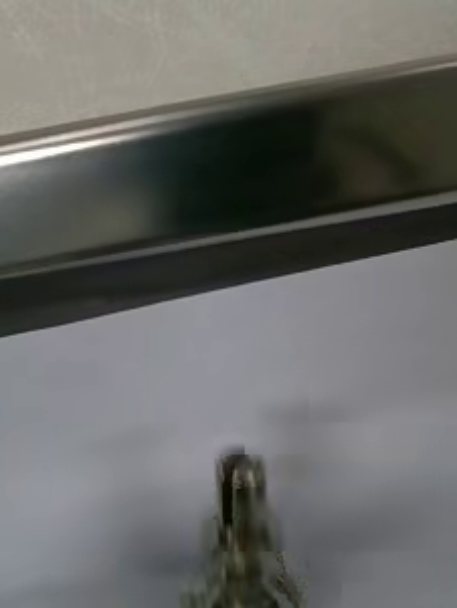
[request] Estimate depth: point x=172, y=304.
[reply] 4.1 in.
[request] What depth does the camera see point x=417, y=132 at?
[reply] 2.7 in.
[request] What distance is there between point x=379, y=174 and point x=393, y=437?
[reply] 2.0 in.
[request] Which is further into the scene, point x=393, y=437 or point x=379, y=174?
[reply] Point x=393, y=437.
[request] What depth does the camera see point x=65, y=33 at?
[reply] 3.8 in.
